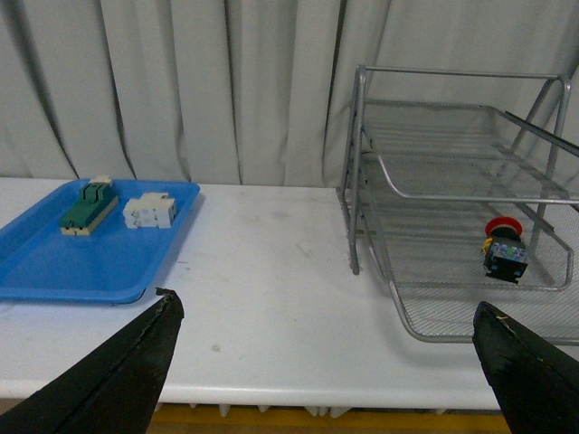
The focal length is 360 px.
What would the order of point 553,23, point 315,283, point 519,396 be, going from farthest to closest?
point 553,23, point 315,283, point 519,396

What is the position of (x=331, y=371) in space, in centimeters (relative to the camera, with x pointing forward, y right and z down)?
(38.1, 4.5, 15.8)

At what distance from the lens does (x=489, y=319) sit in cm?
9.2

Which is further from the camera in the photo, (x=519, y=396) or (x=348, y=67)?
(x=348, y=67)

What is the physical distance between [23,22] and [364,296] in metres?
0.71

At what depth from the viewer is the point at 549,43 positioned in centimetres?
59.6

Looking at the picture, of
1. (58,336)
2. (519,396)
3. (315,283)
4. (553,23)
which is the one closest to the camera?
(519,396)

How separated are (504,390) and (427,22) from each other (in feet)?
2.08

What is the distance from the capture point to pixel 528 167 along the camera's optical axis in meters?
0.55

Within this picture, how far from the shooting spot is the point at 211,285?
1.633ft

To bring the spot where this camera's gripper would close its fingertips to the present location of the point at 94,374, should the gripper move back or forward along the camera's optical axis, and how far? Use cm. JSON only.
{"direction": "back", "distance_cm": 3.4}

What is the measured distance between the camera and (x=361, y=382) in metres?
0.37

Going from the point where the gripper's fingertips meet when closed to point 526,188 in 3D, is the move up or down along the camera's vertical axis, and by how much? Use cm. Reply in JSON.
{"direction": "up", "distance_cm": 7.2}

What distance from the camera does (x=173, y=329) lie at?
9.5cm

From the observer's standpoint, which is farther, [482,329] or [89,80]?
[89,80]

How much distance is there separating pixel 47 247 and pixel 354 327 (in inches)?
19.26

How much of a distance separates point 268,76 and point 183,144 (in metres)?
0.21

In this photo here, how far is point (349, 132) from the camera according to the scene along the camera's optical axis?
0.63 m

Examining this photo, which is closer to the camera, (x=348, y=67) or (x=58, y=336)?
(x=58, y=336)

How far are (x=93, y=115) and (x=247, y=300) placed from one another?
18.83 inches

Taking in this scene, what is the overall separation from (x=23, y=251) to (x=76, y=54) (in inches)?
13.49

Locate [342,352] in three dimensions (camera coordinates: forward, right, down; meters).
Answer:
(0.403, 0.059, 0.145)

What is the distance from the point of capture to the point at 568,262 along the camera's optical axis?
46.9 cm

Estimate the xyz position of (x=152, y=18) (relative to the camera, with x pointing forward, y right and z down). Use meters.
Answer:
(0.576, -0.220, -0.328)

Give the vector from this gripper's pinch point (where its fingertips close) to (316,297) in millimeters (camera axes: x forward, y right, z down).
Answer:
(377, 27, 79)

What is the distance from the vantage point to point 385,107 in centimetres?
63.8

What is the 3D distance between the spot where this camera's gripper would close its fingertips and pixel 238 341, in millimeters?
337
